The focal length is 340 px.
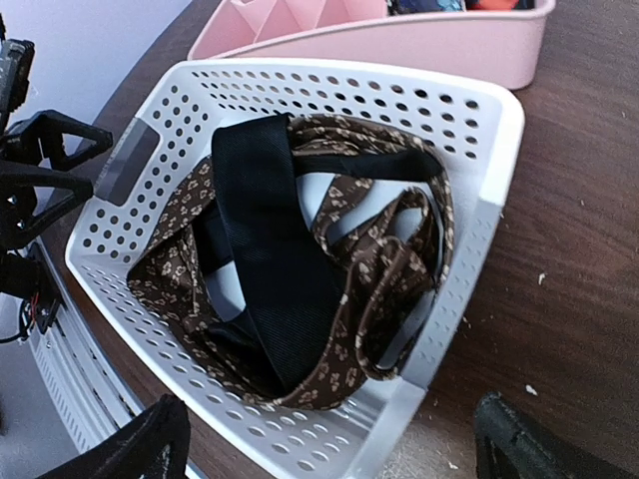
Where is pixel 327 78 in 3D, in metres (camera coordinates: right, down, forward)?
(0.002, -0.102, 0.201)

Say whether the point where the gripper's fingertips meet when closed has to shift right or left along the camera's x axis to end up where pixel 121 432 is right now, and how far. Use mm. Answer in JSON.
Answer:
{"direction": "left", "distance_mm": 53}

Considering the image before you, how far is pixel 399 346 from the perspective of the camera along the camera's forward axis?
7.65 inches

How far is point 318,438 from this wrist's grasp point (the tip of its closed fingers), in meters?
0.079

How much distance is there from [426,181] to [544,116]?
0.120 m

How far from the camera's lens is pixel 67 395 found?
11.63 inches

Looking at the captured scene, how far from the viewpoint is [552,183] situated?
0.196 meters

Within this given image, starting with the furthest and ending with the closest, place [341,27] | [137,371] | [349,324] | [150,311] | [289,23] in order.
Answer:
[289,23]
[137,371]
[150,311]
[341,27]
[349,324]

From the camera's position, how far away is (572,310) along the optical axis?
6.53 inches

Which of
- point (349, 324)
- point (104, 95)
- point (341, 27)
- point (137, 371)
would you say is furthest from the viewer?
point (104, 95)

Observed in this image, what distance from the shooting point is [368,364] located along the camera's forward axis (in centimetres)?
16.4

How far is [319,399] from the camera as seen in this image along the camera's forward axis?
167mm

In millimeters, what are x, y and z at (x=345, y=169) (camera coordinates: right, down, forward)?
(15, -49, 239)

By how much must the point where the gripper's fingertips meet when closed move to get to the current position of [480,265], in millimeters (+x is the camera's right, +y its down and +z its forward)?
(59, -44, 29)

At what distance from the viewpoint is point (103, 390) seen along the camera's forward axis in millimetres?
278

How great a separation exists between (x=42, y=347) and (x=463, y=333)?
0.517 meters

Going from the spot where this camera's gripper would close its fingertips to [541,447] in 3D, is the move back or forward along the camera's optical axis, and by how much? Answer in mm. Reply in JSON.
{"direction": "back", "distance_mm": 35}

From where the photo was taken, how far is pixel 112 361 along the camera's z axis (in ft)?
0.935

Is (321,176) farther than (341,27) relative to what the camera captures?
Yes

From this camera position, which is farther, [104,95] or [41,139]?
[104,95]

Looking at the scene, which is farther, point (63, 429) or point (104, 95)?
point (104, 95)

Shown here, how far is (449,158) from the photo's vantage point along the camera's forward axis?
214mm

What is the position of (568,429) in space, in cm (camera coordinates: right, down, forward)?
(14.5, 11.4, 14.2)

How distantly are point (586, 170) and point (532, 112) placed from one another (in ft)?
0.206

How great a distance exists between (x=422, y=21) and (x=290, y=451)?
25.5 cm

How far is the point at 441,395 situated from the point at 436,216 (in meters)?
0.115

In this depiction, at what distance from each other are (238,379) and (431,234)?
0.143 m
